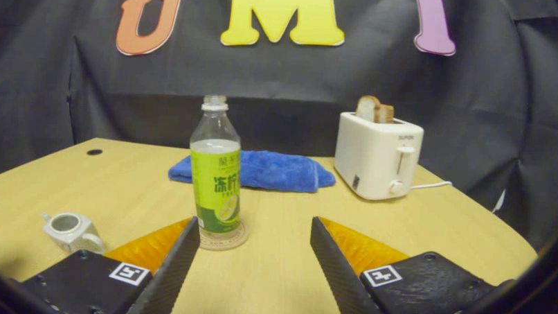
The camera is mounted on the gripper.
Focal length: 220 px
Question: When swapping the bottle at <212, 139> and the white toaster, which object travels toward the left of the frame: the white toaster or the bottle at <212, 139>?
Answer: the white toaster

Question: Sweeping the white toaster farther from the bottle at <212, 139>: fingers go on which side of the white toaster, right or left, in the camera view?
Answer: left

